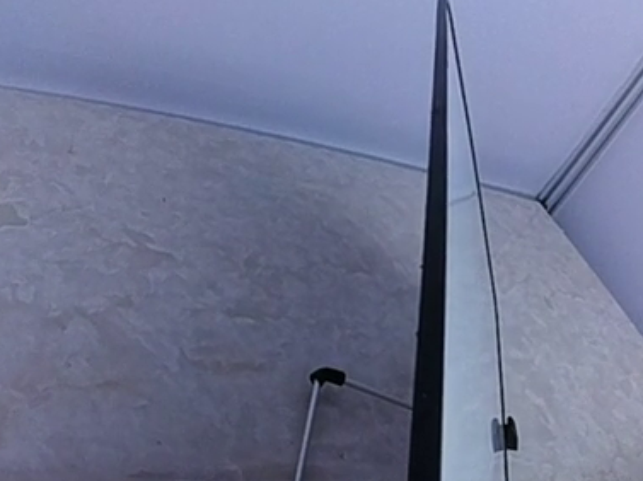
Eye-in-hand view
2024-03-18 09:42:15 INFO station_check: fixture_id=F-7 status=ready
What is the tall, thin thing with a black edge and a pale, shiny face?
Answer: It is an upright panel that looks like a whiteboard or a sheet of glass, seen nearly edge-on.
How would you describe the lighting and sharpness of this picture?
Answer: Dim, bluish and slightly blurry
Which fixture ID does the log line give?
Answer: F-7
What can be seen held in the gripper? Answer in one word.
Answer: Nothing
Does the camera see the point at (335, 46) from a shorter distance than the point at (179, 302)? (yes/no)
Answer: No
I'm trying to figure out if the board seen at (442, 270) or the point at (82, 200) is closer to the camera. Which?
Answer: The closer one is the board seen at (442, 270).
